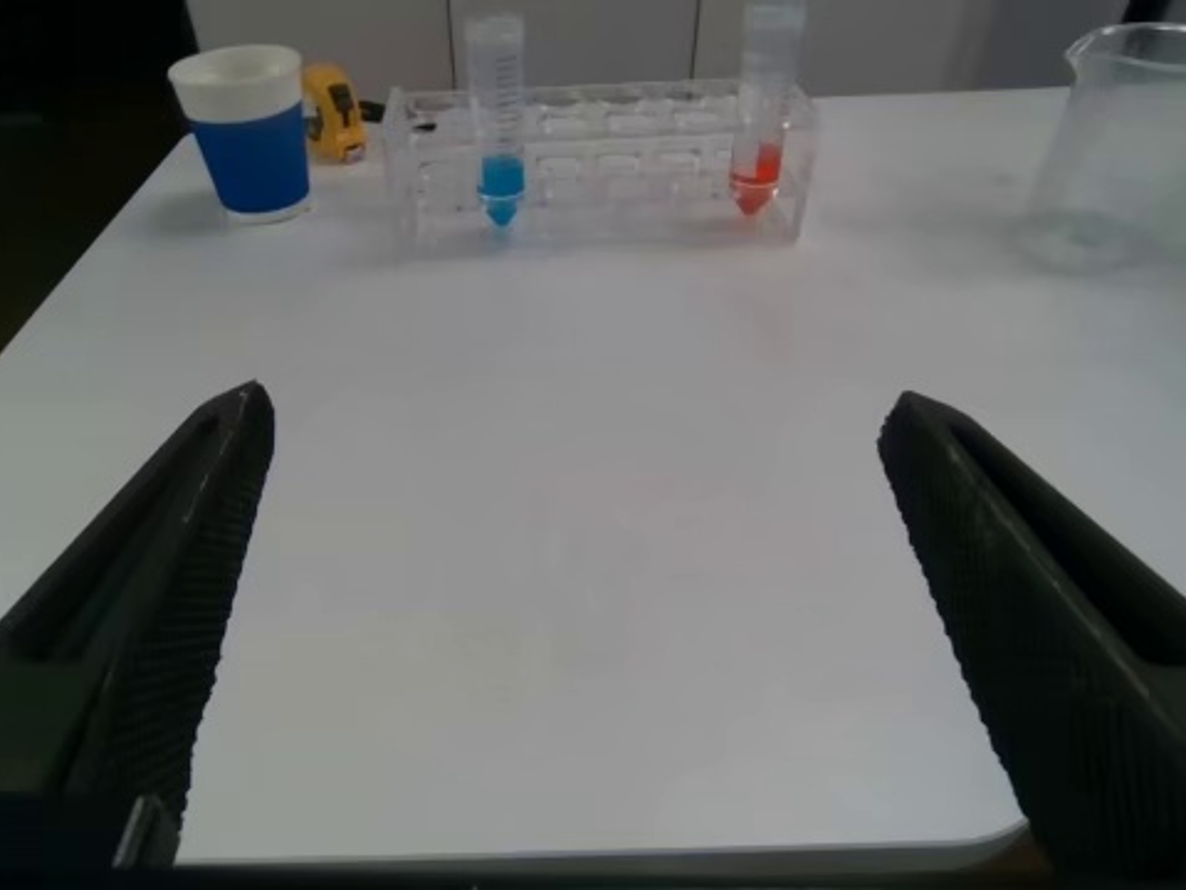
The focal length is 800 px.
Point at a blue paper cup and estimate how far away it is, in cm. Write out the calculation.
Location: (238, 82)
Edges: (233, 48), (245, 221)
Apparent span = √((245 - 233)² + (221 - 48)²) = 173 px
True span ≈ 10.6 cm
Distance = focal length · true span / apparent span = 800 · 10.6 / 173 = 49.0 cm
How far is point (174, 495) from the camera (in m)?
0.09
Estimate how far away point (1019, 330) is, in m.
0.39
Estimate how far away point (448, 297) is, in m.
0.44
